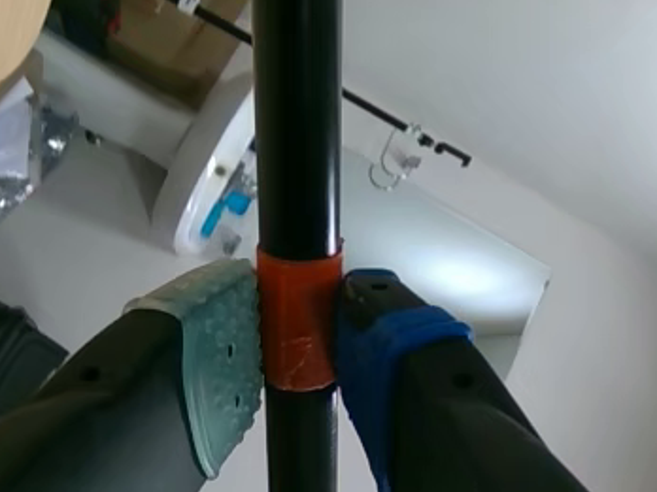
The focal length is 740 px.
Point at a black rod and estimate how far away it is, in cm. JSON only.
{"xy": [299, 106], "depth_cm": 10.7}
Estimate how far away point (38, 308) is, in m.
2.148
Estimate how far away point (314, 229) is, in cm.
11.4
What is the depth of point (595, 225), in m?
2.666
